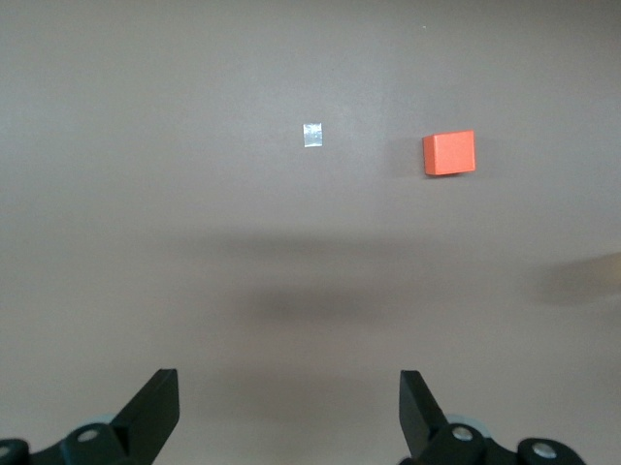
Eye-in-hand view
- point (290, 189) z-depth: 52 centimetres.
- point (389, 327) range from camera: 55 centimetres.
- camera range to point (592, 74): 48 centimetres.
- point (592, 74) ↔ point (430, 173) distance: 24 centimetres.
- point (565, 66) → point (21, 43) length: 71 centimetres.
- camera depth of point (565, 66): 48 centimetres.
